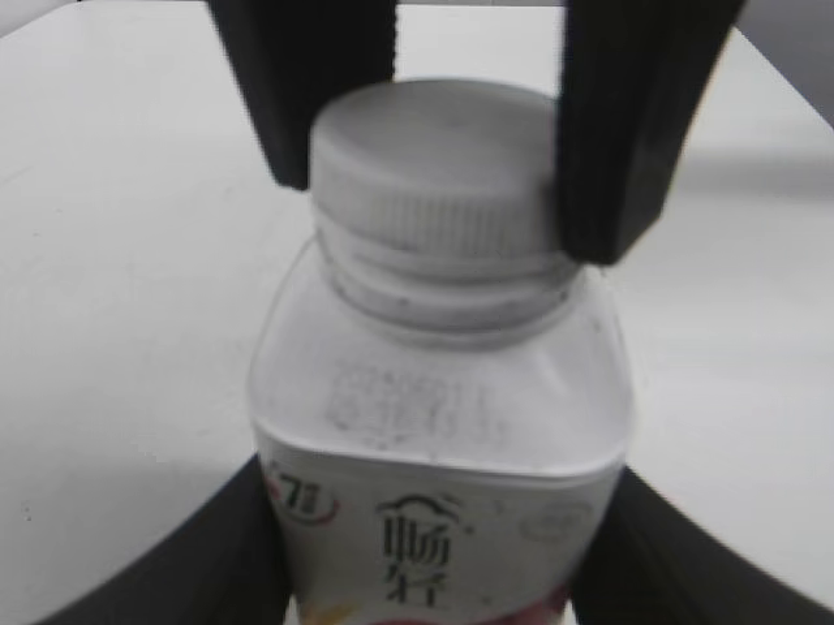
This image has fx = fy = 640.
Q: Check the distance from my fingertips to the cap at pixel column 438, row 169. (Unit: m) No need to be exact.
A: The cap at pixel column 438, row 169 is 0.07 metres away.
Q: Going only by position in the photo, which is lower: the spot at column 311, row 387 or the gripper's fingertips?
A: In the photo, the gripper's fingertips appear lower than the spot at column 311, row 387.
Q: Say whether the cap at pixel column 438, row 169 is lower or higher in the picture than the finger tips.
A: The cap at pixel column 438, row 169 is higher in the picture.
